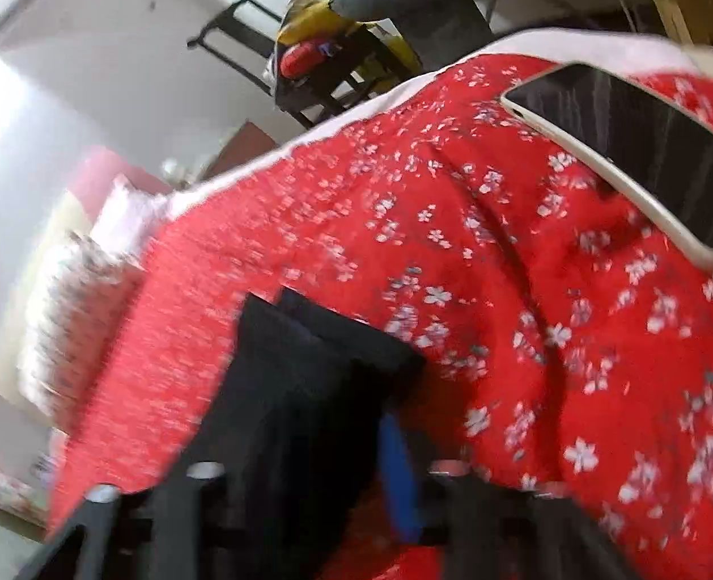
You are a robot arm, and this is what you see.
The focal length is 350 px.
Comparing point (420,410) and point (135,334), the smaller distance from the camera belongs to point (420,410).
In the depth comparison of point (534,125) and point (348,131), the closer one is point (534,125).
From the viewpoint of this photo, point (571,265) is 11.3 centimeters away.
